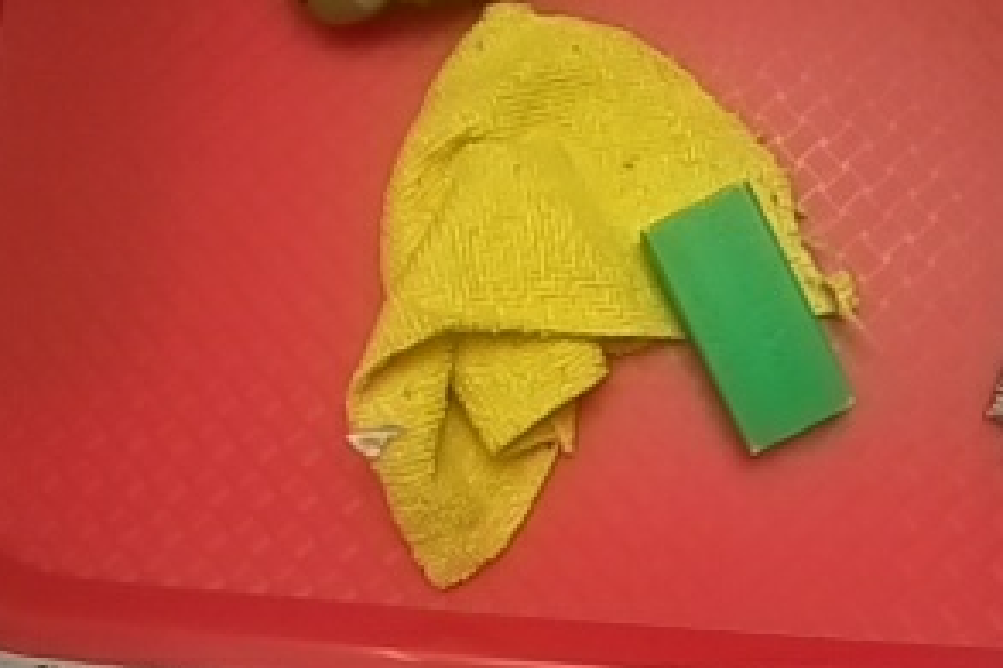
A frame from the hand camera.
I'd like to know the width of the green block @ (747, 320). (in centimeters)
About 2.9 cm across.

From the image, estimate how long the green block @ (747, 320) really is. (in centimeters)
around 6.0 cm

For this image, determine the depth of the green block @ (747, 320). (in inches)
It's 10.7 in away.

